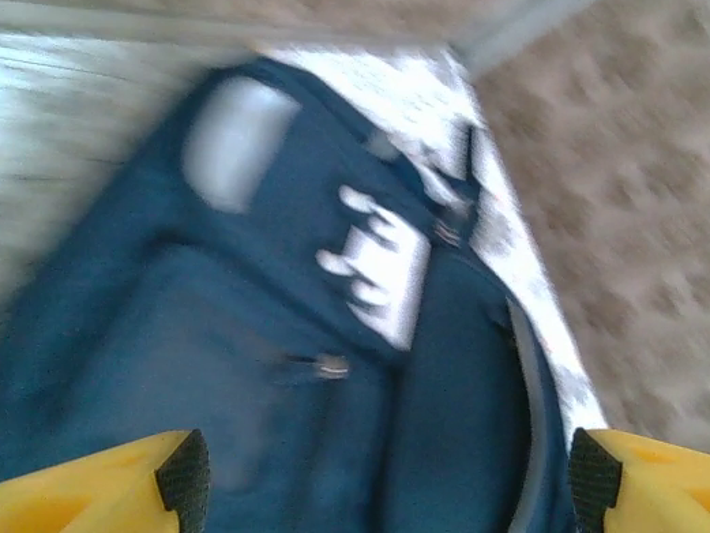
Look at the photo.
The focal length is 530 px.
**Who's closer to the camera, pixel (78, 27) or pixel (582, 68)?**
Pixel (78, 27).

**Camera-to-pixel (410, 70) range in mm?**
591 millimetres.

**Compute the depth of pixel (292, 394) in camera coordinates. I need it in mm.**
297 millimetres.

**Is pixel (551, 259) nearer than 470 millimetres to the camera or not? True or false?**
False.

**What is the depth value of pixel (620, 119) in mm?**
615 millimetres.

